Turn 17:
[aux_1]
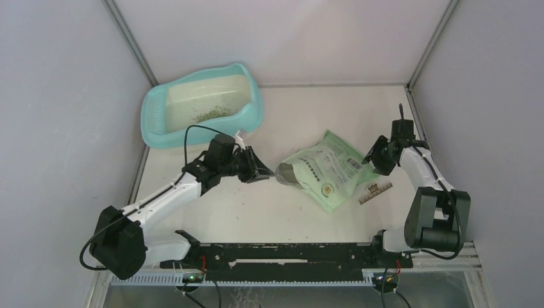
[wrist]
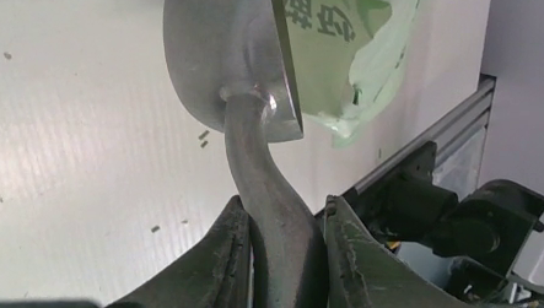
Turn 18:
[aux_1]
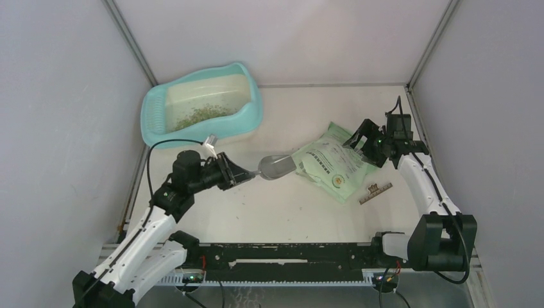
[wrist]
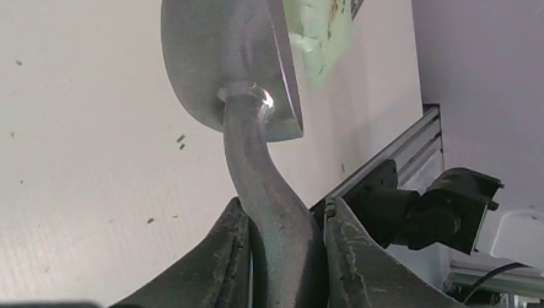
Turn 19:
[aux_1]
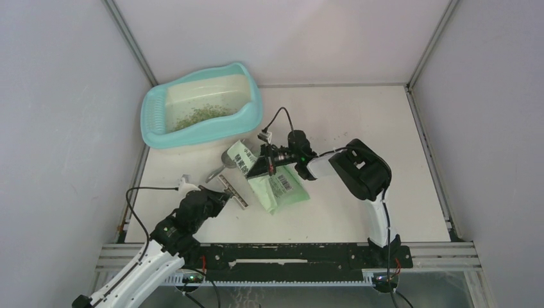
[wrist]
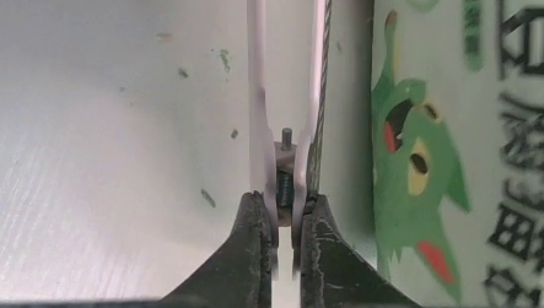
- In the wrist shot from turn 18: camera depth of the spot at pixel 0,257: 28.4 centimeters
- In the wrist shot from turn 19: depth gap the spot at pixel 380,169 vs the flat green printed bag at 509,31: 10.4 centimeters
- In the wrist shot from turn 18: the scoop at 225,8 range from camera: 15.9 centimeters
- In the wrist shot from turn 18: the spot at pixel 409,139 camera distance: 74.7 centimeters
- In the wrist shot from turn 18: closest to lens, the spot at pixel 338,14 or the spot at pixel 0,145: The spot at pixel 0,145
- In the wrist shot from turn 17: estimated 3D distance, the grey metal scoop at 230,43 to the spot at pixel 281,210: 6.0 centimeters
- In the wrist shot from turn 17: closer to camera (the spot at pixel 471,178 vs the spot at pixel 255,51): The spot at pixel 255,51
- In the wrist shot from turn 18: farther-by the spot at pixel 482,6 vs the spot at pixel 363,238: 64.1 centimeters
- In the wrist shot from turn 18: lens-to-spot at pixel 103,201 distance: 33.5 centimeters
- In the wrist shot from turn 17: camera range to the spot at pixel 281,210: 12.6 centimeters
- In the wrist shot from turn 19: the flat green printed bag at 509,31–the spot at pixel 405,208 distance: 10.3 centimeters
